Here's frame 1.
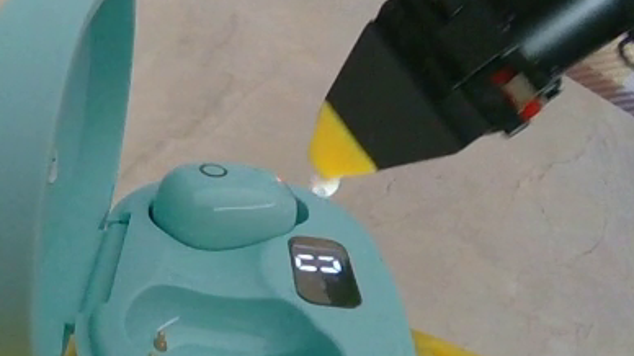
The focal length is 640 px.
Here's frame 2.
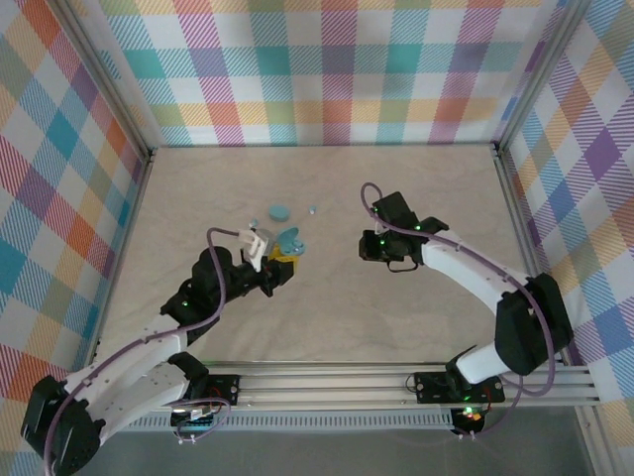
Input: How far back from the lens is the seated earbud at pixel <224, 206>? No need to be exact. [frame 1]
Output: 9 cm
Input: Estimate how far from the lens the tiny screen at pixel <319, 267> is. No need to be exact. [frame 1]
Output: 8 cm
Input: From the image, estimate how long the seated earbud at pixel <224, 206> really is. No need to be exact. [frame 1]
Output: 2 cm
